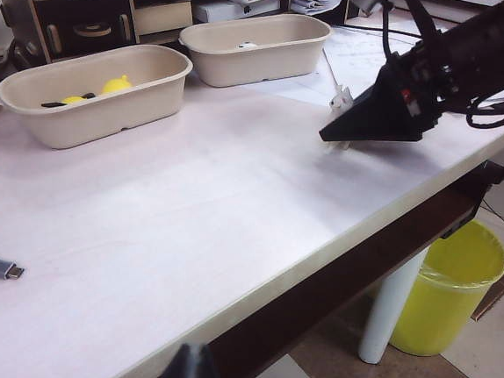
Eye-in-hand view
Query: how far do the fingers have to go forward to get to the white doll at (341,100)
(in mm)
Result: roughly 280 millimeters
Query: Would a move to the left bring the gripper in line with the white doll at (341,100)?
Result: no
